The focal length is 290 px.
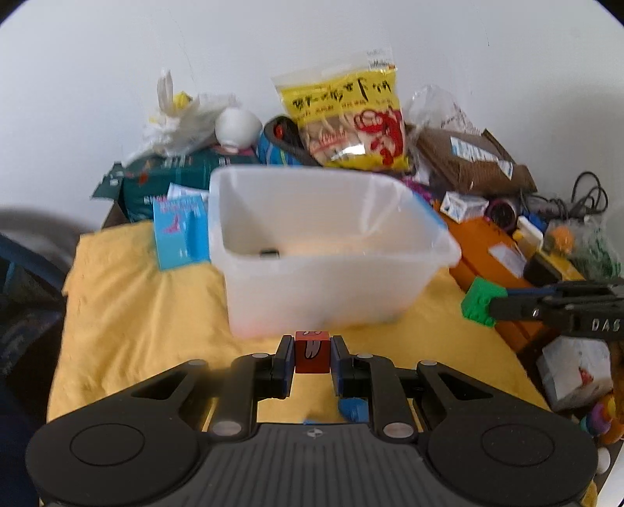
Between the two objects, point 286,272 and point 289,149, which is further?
point 289,149

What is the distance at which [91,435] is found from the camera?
0.152 ft

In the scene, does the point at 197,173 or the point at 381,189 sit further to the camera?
the point at 197,173

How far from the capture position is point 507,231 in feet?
1.67

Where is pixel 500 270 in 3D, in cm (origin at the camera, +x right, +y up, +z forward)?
(30.8, 1.1, 40.3)

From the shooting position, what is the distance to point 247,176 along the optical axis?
1.140ft

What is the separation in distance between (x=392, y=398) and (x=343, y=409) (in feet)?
0.74

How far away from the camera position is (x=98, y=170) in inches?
21.16

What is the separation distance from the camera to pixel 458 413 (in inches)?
2.40

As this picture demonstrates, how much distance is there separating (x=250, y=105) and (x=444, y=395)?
0.68 metres

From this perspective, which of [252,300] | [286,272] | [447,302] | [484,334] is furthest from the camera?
[447,302]

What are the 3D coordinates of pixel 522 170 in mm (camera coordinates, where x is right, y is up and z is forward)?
(485, 246, 507)

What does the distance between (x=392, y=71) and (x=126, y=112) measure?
0.61 metres

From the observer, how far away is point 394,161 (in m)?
0.54

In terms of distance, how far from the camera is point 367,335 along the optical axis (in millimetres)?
364

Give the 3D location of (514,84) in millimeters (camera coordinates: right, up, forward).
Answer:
(594, 565, 548)

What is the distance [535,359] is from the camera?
377 mm

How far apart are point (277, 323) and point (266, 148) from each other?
373 mm

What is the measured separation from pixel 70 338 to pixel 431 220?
0.47 metres

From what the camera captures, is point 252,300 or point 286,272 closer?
point 286,272

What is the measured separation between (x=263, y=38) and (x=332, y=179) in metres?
0.41

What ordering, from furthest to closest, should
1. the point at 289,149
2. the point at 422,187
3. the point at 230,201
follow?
the point at 422,187, the point at 289,149, the point at 230,201

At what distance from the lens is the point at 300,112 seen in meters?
0.56
